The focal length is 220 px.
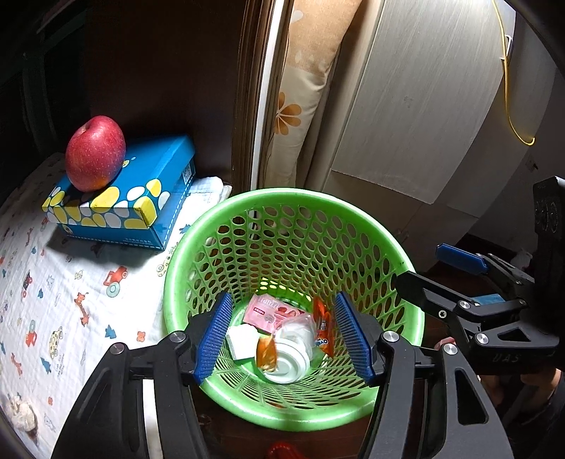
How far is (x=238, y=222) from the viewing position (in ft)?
0.898

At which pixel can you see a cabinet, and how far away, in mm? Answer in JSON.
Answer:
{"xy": [417, 106], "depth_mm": 362}

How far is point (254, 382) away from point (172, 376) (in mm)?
273

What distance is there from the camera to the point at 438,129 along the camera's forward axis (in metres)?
0.386

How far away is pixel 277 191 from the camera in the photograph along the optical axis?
27.1 cm

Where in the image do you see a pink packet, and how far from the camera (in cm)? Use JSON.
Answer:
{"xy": [270, 313], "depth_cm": 39.4}

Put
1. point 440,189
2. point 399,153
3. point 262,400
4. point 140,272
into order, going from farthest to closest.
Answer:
point 440,189
point 399,153
point 140,272
point 262,400

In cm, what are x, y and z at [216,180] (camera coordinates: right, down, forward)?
(-10.2, -9.2, 31.9)

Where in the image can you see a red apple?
(95,154)

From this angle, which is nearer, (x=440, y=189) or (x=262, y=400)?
(x=262, y=400)

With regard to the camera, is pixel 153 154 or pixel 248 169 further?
pixel 248 169

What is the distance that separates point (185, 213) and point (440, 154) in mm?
612

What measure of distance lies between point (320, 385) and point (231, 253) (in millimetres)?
219

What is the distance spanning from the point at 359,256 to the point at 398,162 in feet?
1.190

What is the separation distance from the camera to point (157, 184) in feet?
0.678

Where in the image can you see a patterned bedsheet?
[53, 290]

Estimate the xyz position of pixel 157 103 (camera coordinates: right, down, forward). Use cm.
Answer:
(-18.2, -20.0, 23.3)

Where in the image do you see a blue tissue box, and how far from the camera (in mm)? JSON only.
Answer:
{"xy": [134, 198], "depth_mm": 184}

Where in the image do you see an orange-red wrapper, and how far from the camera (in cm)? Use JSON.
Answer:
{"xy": [323, 332], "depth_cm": 34.1}

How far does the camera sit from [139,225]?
0.195m

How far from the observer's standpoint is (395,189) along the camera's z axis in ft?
1.853

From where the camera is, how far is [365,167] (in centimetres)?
53.3

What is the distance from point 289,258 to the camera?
0.362 meters
